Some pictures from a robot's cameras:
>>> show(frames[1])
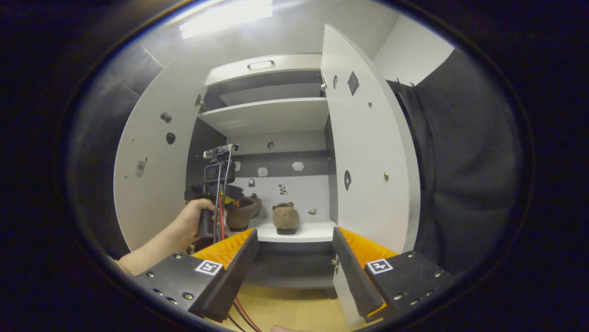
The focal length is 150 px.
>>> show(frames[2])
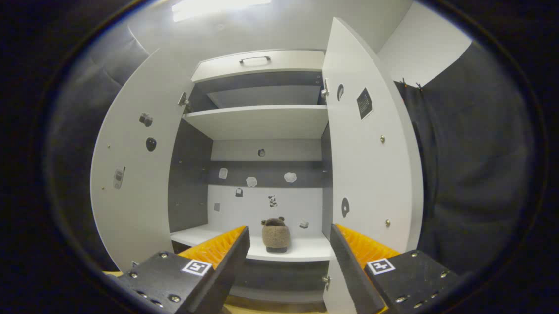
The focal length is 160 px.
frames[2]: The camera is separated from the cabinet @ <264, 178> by 25.4 in.
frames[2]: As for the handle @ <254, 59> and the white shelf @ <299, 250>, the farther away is the handle.
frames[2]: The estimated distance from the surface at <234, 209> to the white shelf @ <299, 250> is 13.9 in.
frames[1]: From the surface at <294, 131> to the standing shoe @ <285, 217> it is 18.1 in.
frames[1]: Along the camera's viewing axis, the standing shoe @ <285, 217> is 15.1 in out.
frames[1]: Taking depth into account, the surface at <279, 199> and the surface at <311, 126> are 15.3 in apart.
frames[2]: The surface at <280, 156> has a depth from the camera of 26.2 in.
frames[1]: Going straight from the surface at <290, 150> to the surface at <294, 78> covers 14.2 in.
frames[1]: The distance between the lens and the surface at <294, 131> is 26.6 in.
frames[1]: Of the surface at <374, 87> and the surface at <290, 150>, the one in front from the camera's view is the surface at <374, 87>.
